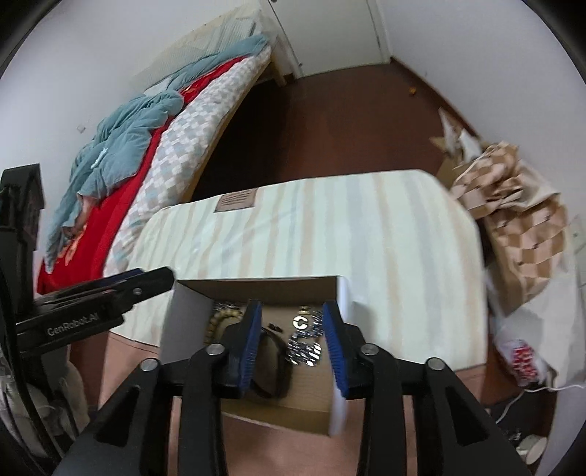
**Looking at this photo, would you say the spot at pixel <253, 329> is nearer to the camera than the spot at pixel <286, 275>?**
Yes

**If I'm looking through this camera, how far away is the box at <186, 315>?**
Roughly 9.0 inches

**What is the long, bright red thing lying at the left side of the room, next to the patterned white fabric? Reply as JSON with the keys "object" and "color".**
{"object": "fabric or bedding", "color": "red"}

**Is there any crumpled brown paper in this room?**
Yes, there is crumpled brown paper on the right side.

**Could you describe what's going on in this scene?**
A robotic gripper with dark fingers is positioned over an open box holding several small items, which rests on a pale striped surface. Behind it is a dark brown floor, with rumpled bedding or fabric on the left and crumpled paper and other clutter on the right.

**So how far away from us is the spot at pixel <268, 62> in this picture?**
Roughly 48.2 inches

